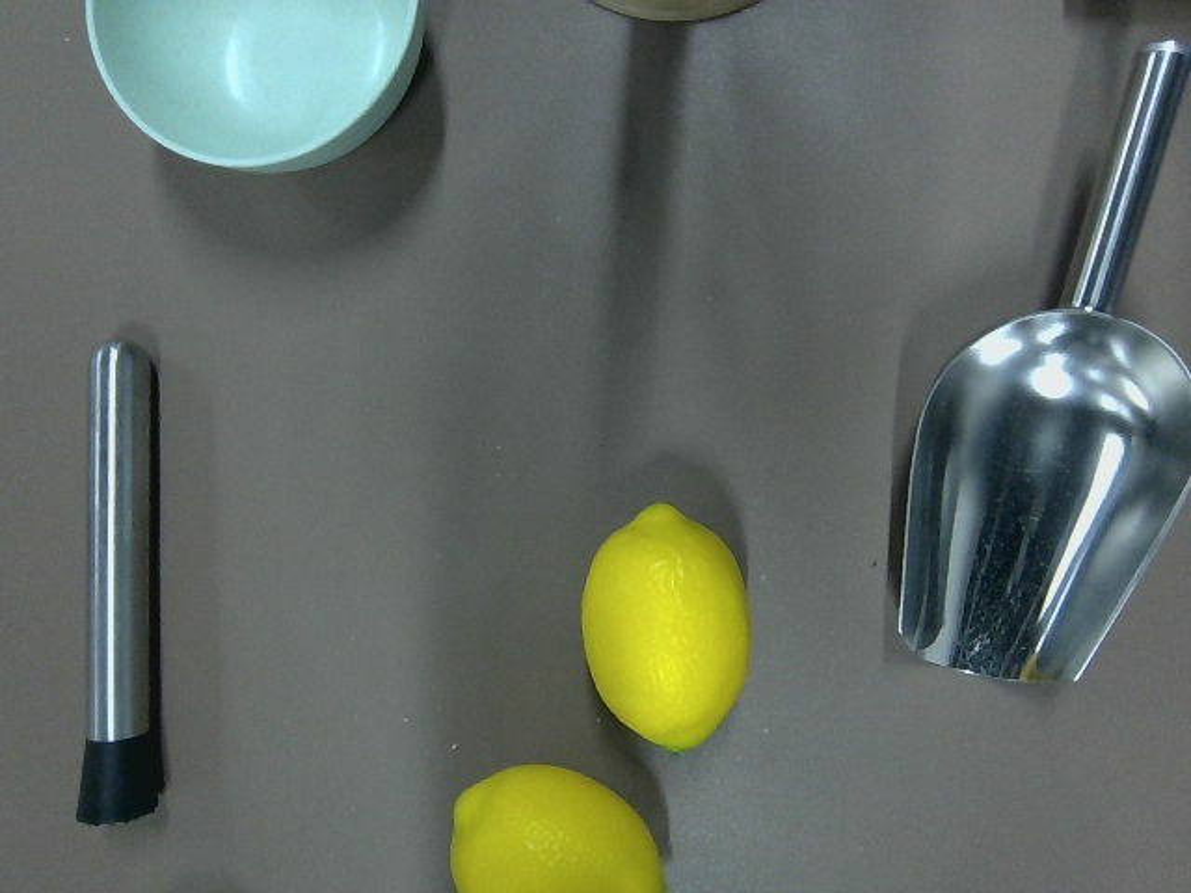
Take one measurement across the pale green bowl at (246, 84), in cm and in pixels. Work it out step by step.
True size ≈ 11.6 cm
Edge pixels: (107, 85), (406, 85)
Size in pixels = 406 - 107 = 299 px
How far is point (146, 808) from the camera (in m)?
0.372
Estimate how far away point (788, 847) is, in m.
0.361
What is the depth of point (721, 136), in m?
0.363
